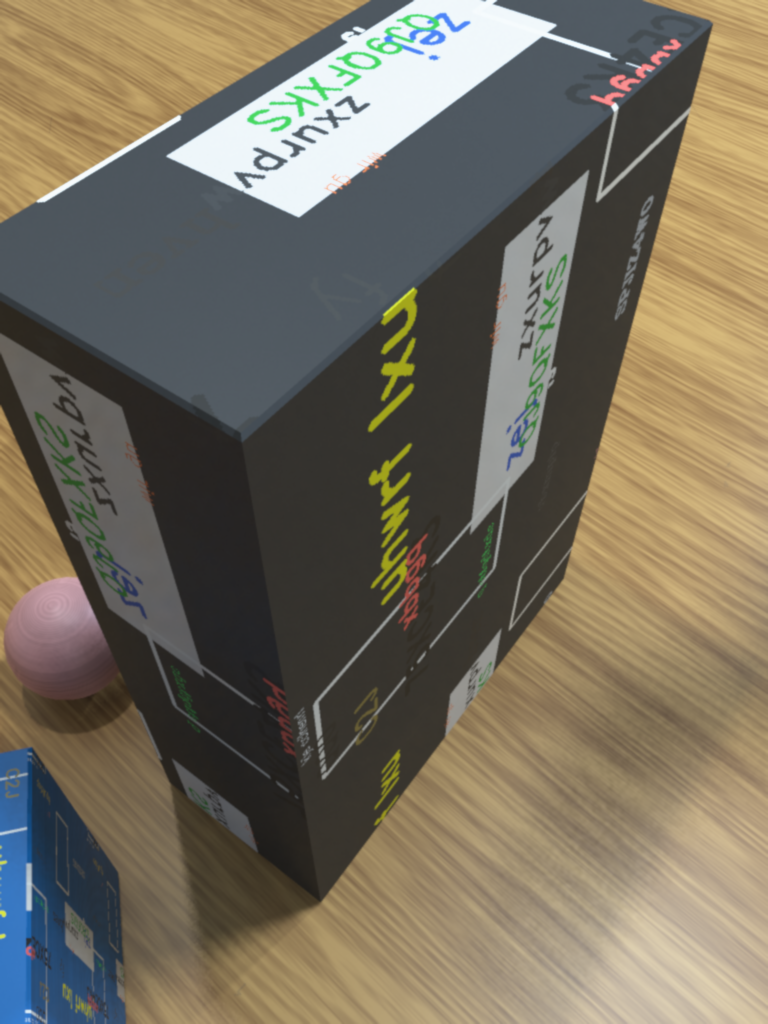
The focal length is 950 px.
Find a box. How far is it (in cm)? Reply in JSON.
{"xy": [343, 384], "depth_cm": 14.5}
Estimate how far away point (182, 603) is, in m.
0.190
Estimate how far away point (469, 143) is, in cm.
17.4
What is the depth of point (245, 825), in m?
0.292
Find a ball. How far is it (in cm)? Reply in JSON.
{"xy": [58, 642], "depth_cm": 31.2}
